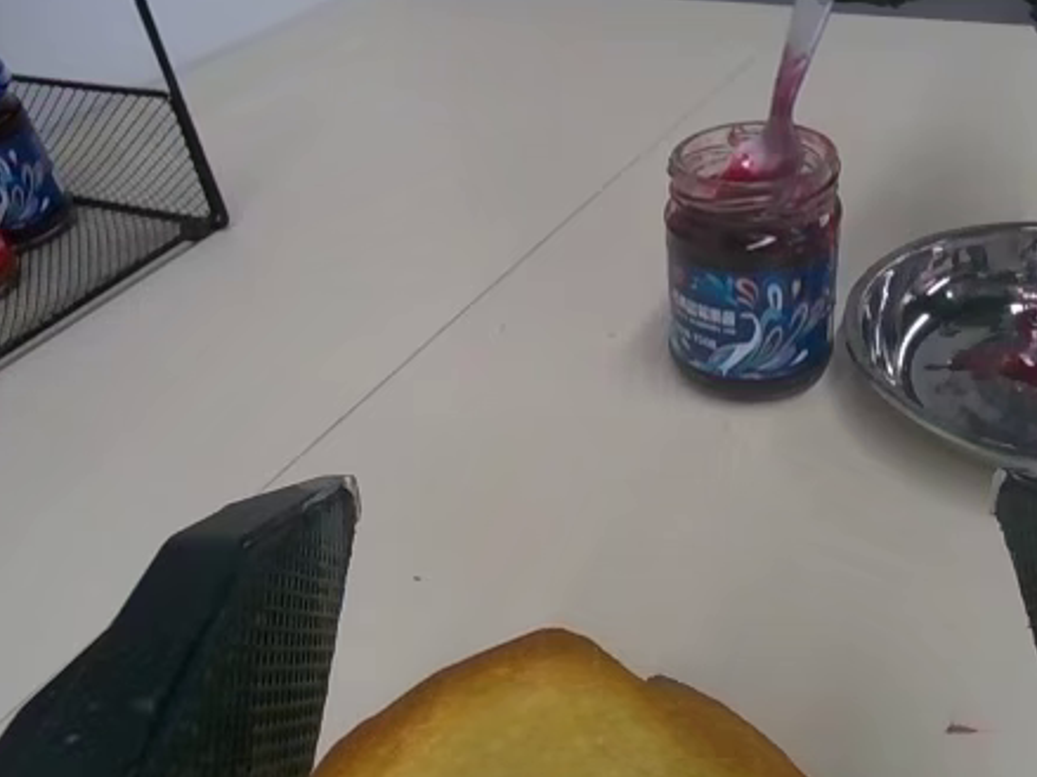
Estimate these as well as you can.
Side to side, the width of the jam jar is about 5 cm.
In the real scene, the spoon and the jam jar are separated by 7 cm, point to point.
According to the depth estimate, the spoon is 29 cm from the camera.
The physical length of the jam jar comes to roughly 9 cm.
